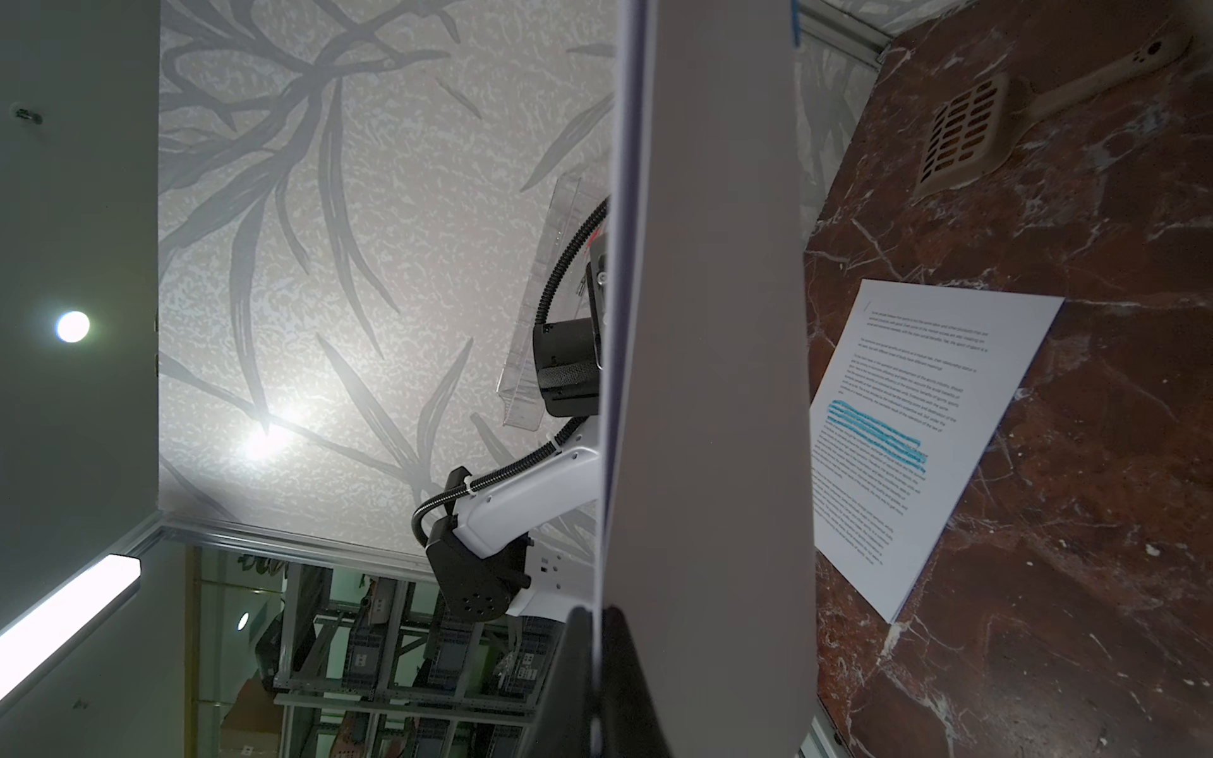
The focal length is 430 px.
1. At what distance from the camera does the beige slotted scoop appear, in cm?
about 42.4cm
